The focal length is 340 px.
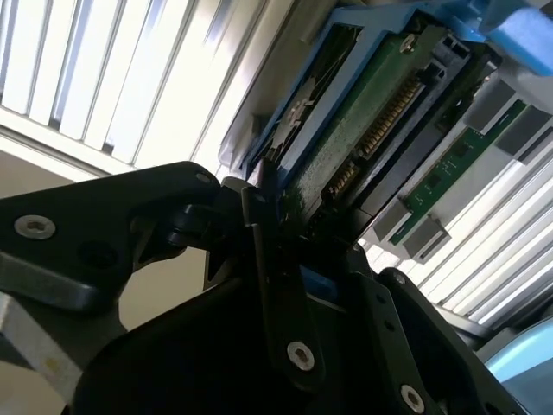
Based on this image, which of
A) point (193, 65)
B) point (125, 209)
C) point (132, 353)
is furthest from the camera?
point (193, 65)

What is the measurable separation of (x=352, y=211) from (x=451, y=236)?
0.687ft

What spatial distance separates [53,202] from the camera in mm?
75

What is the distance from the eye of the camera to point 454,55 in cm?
9.1

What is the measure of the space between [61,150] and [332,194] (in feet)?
0.809

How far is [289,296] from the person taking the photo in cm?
8.0

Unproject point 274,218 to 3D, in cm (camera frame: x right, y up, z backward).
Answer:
(0.0, -0.4, -11.0)

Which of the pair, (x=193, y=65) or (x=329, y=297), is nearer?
(x=329, y=297)

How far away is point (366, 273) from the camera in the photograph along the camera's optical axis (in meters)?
0.113

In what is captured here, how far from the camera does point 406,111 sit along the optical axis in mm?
99

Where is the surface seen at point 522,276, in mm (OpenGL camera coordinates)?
(248, -70, -339)

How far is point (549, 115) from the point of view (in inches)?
9.09

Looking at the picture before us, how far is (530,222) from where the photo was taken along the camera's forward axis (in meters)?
0.306

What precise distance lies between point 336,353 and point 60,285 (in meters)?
0.061

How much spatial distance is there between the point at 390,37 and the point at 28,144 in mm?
280

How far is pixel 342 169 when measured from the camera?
112 mm

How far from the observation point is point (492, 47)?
0.286 feet

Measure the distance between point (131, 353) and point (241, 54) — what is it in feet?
0.708

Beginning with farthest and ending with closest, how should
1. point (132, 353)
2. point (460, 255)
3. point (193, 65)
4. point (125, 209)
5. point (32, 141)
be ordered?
point (460, 255)
point (32, 141)
point (193, 65)
point (125, 209)
point (132, 353)

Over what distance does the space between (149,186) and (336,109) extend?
0.073 m

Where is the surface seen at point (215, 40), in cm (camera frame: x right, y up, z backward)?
(-4.0, 11.1, -22.8)

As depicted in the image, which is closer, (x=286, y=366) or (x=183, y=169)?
(x=286, y=366)

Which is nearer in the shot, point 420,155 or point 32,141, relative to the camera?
point 420,155
